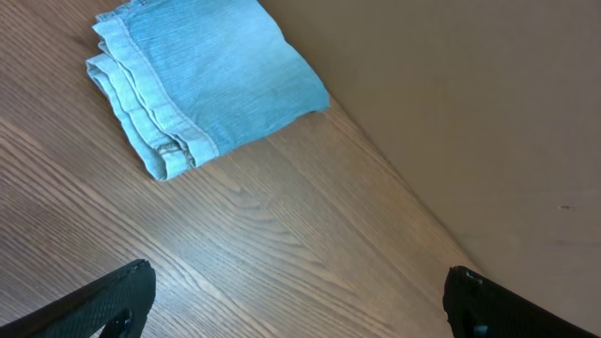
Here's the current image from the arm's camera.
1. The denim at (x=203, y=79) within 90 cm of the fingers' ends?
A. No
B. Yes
B
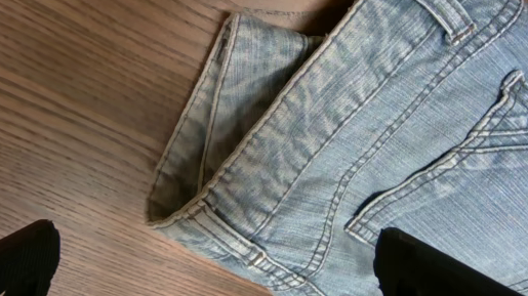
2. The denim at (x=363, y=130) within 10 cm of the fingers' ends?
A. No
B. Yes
A
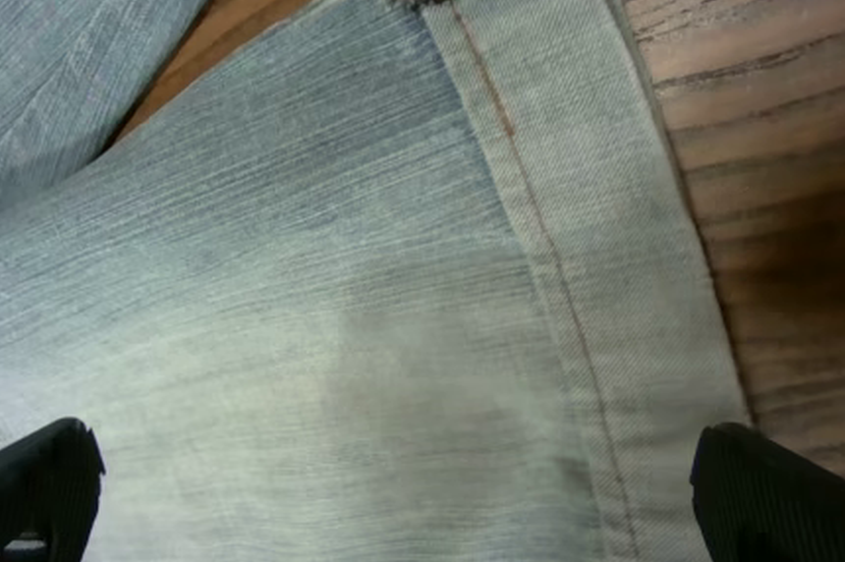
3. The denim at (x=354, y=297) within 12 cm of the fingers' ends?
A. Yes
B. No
A
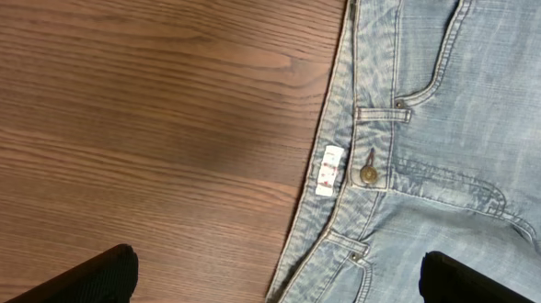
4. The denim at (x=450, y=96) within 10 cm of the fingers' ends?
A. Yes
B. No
B
